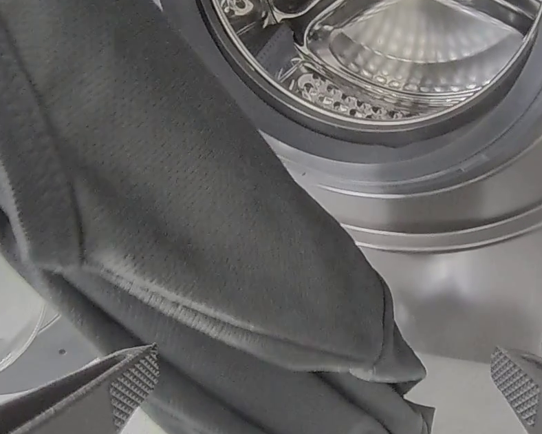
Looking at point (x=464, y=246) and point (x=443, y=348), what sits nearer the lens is point (x=464, y=246).
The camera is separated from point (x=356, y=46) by 0.518 metres.
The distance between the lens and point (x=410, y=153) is 0.258 metres.
